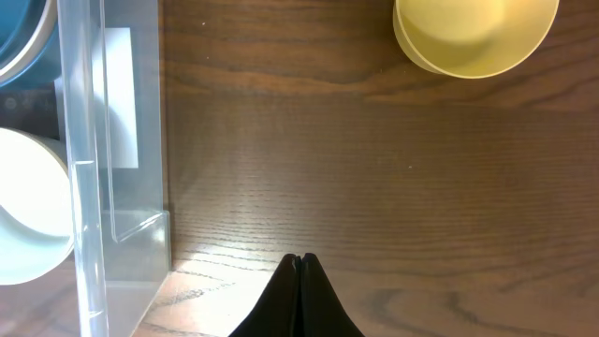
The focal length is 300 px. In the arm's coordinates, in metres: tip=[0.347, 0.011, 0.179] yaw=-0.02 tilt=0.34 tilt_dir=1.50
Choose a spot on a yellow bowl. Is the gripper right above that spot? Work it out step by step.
Yellow bowl: at (466, 37)
Spot straight below the gripper: (294, 187)
Offset right in the image ≈ 0.151 m
Offset up in the image ≈ 0.135 m
Image right, in the arm's axes = (cos(yaw), sin(yaw)) = (cos(-0.02), sin(-0.02)) = (1.000, -0.020)
Image up, in the arm's axes = (-sin(yaw), cos(yaw)) = (0.020, 1.000)
Move = offset right × image right + offset up × image up = 0.151 × (1.000, -0.020) + 0.135 × (0.020, 1.000) = (0.154, 0.132) m
Goal = tip + move = (0.347, 0.011) + (0.154, 0.132) = (0.501, 0.143) m
Length of the move = √(0.154² + 0.132²) = 0.203 m
Lined up (within 0.02 m)? 0.203 ≥ 0.02, so no
